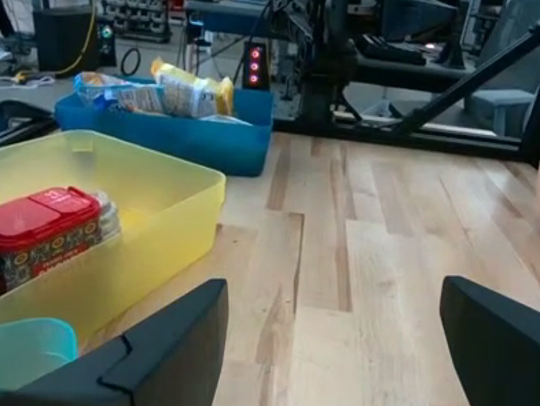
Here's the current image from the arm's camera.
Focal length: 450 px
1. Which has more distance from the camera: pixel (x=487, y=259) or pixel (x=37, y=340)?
pixel (x=487, y=259)
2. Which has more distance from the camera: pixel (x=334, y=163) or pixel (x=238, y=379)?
pixel (x=334, y=163)
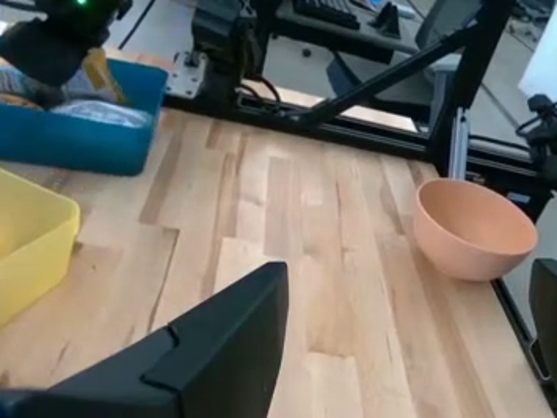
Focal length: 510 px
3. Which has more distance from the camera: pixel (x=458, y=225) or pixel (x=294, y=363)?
pixel (x=458, y=225)
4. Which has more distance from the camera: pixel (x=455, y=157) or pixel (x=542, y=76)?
pixel (x=542, y=76)
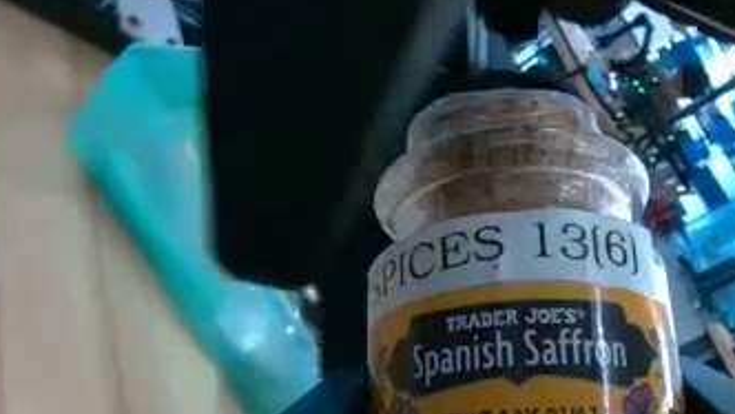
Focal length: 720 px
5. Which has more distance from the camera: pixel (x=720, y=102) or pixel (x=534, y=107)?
pixel (x=720, y=102)
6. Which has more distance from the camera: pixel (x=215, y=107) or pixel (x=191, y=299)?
pixel (x=191, y=299)
